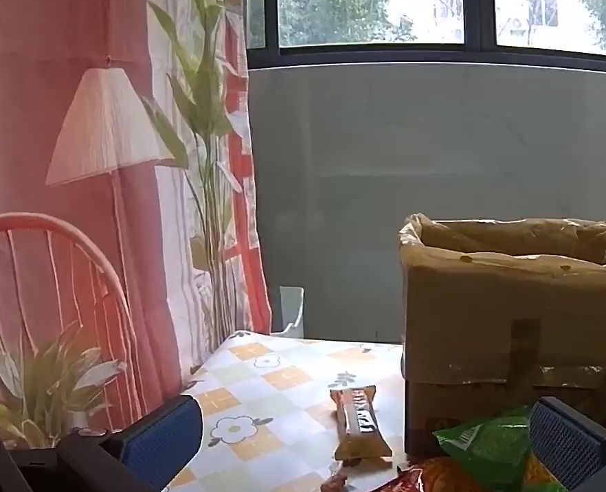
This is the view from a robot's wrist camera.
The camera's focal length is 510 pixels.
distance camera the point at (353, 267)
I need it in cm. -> 176 centimeters.
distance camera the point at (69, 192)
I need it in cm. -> 48 centimeters.
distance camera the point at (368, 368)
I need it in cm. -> 70 centimeters.
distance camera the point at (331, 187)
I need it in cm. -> 170 centimeters.
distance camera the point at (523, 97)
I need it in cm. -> 153 centimeters.
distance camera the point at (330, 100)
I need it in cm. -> 162 centimeters.
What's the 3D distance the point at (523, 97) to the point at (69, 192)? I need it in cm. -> 149 centimeters.
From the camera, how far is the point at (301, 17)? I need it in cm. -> 170 centimeters.
